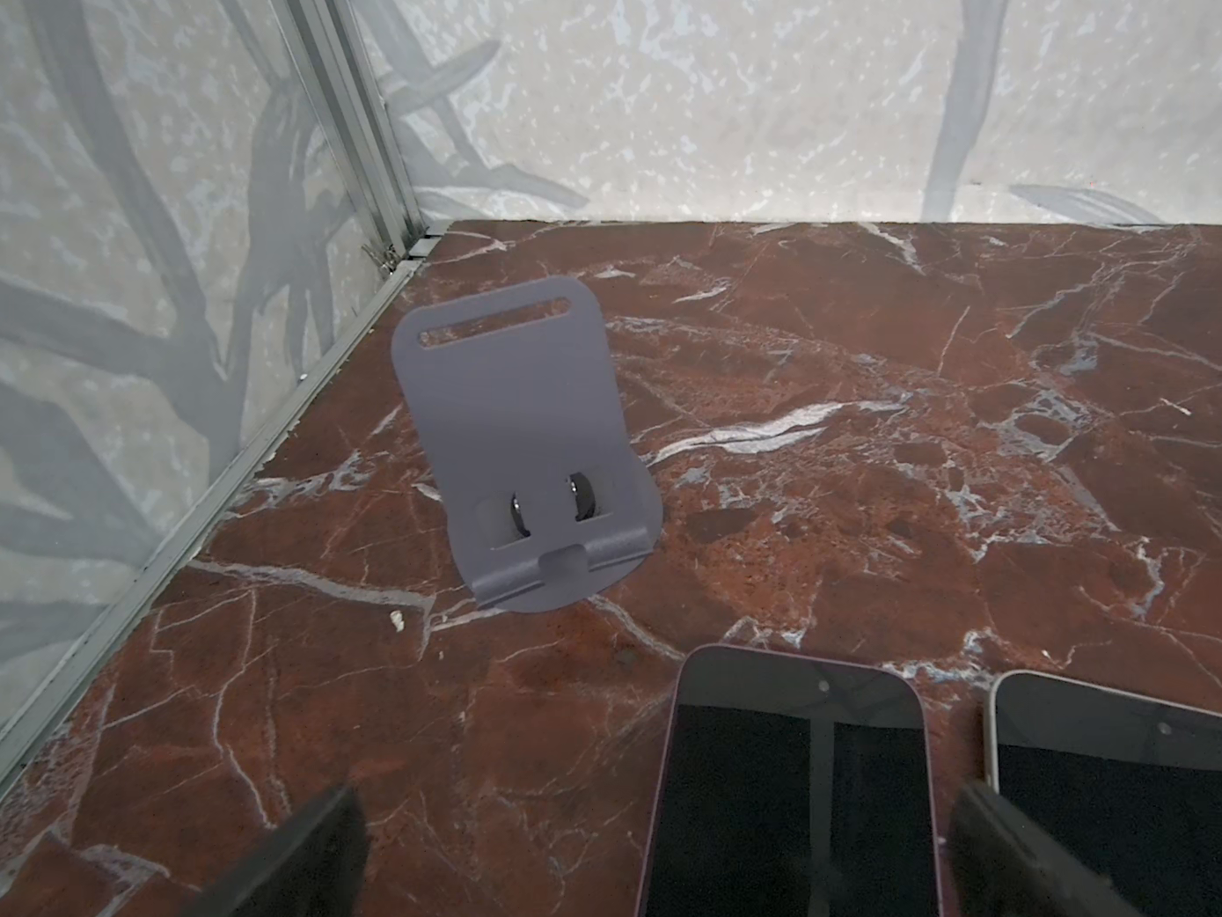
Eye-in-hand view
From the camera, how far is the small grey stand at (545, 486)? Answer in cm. Around 18.4 centimetres.
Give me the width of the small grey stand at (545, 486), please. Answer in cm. 5.8 centimetres
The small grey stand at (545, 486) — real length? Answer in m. Looks like 0.104 metres.
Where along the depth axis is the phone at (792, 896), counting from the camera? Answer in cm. I'd estimate 14.5 centimetres.
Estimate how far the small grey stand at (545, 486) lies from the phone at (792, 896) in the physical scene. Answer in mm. Estimated: 122 millimetres.
